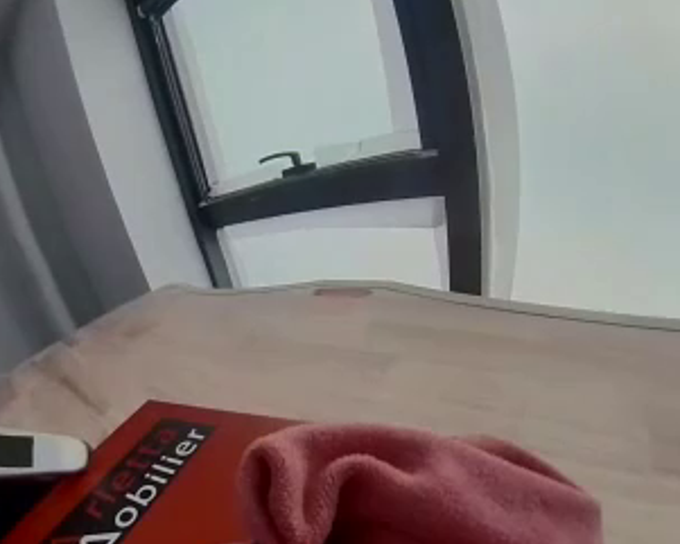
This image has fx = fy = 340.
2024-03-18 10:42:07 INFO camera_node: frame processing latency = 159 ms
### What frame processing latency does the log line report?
The log line reports a frame processing latency of 159 ms.

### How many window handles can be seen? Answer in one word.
One

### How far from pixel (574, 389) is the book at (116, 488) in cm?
35.3 cm.

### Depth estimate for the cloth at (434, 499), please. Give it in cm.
8.3 cm.

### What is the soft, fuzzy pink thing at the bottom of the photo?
A pink cloth

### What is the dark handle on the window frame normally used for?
It is used to open and close the window.

